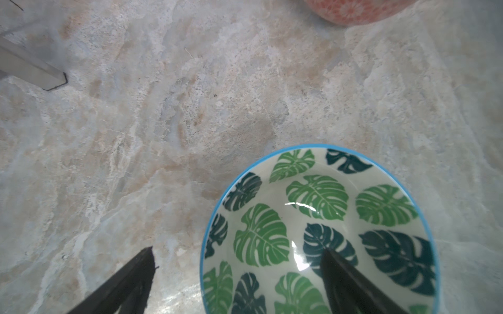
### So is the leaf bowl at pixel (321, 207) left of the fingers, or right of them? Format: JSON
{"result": "right"}

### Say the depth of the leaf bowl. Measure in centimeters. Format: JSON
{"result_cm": 13.6}

